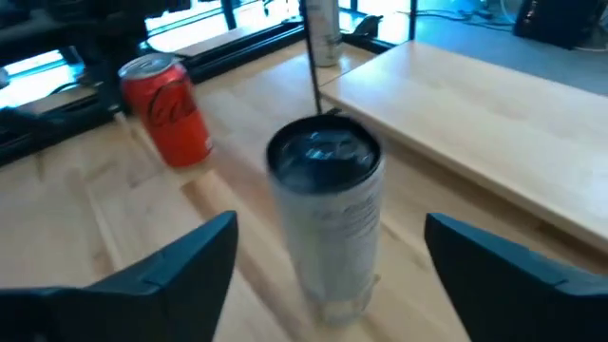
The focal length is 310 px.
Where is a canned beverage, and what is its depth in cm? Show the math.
Pixel: (324, 152)
Edges: (285, 231), (379, 206)
Span in pixels = √((379 − 285)² + (231 − 206)²) = 97 px
True span ≈ 4.7 cm
Distance = focal length × true span ÷ span in pixels = 310 × 4.7 ÷ 97 = 15.0 cm
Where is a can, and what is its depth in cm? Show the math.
Pixel: (155, 80)
Edges: (141, 57), (194, 162)
Span in pixels = √((194 − 141)² + (162 − 57)²) = 118 px
True span ≈ 12.7 cm
Distance = focal length × true span ÷ span in pixels = 310 × 12.7 ÷ 118 = 33.4 cm
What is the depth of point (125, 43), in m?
0.45
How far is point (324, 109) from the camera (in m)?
0.44
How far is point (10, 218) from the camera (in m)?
0.35
